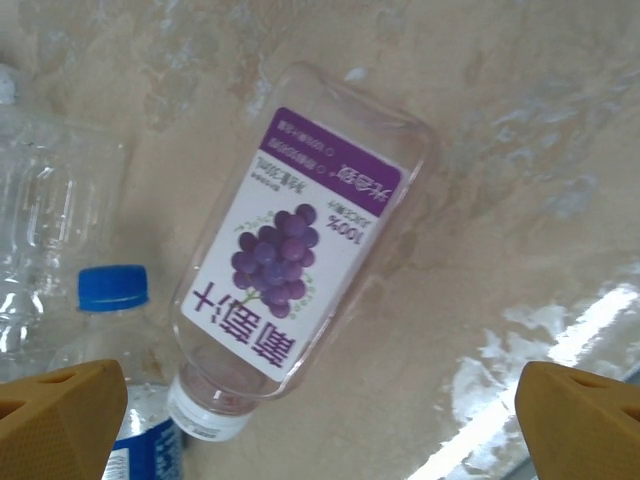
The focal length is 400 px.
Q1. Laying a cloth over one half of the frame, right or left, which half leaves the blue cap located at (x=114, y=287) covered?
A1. Left

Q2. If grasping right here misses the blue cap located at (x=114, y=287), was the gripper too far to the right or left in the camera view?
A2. Right

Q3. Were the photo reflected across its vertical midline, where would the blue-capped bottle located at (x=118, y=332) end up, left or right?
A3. Right

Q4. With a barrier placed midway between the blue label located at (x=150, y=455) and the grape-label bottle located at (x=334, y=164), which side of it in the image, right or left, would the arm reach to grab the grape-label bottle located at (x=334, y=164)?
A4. Right

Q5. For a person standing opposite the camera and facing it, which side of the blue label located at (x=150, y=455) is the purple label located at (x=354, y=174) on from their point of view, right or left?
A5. Left

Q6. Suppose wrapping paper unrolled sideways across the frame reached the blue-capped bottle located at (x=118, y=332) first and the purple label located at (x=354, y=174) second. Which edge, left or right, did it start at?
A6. Left

